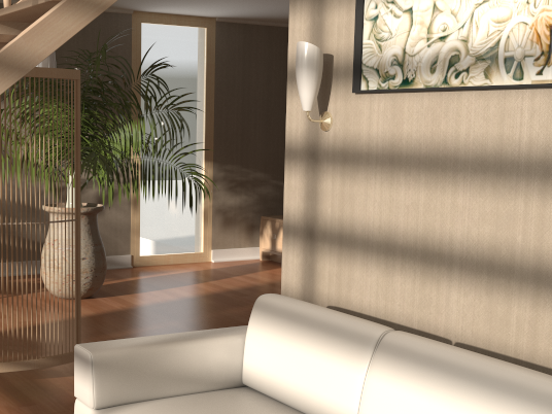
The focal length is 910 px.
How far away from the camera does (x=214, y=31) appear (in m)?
8.98

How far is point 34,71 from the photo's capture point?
4.50 meters

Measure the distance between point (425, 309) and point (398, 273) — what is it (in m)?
0.19

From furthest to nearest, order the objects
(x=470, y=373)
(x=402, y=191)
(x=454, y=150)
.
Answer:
(x=402, y=191) > (x=454, y=150) > (x=470, y=373)

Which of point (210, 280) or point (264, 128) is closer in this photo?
point (210, 280)

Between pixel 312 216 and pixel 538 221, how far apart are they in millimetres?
1189

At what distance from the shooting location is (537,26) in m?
2.90

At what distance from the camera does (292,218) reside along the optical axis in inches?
159

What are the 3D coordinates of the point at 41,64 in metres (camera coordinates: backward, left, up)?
(-5.30, 1.37, 0.83)

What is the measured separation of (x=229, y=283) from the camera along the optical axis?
7938 millimetres

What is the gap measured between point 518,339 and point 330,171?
3.73 feet

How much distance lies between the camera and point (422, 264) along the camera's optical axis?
3354 millimetres

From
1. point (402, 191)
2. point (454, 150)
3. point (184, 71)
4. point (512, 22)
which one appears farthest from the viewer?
point (184, 71)

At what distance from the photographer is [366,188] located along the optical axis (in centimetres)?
361

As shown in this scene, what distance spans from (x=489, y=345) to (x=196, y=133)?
6191 millimetres

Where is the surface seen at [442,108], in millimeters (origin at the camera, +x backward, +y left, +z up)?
(-3258, -578, 341)

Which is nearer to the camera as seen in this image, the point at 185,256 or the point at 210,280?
the point at 210,280

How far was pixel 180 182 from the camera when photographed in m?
8.93

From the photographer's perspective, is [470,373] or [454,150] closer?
[470,373]

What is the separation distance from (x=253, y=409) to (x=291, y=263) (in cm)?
102

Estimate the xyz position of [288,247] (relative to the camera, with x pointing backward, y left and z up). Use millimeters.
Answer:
(-4058, -56, -181)

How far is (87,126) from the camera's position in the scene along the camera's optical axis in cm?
687

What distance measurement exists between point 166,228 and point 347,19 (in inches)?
215
